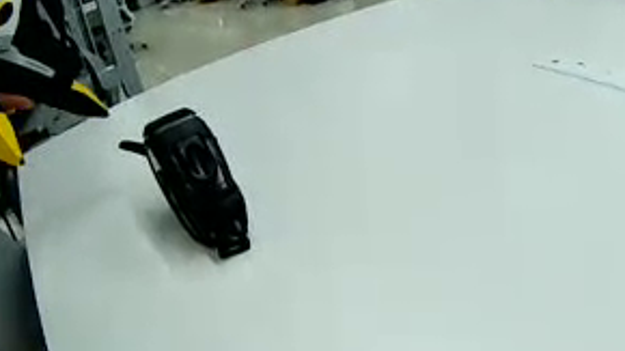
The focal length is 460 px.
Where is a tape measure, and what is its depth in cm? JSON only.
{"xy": [197, 177], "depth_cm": 30.1}
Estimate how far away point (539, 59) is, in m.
0.515
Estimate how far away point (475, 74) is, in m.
0.497
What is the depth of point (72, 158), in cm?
51.5
